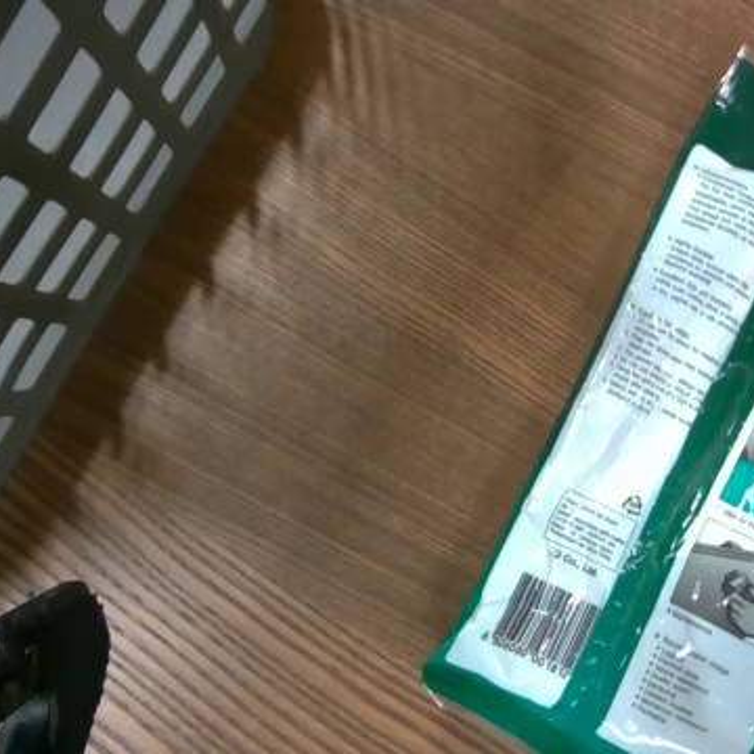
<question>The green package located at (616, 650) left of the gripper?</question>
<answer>nope</answer>
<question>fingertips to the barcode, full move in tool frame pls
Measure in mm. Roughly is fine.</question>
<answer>right 31, down 135, forward 126</answer>
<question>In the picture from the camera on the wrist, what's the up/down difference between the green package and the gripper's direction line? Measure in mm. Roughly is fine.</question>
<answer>down 144</answer>
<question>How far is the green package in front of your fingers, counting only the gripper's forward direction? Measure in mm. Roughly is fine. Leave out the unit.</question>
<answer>124</answer>
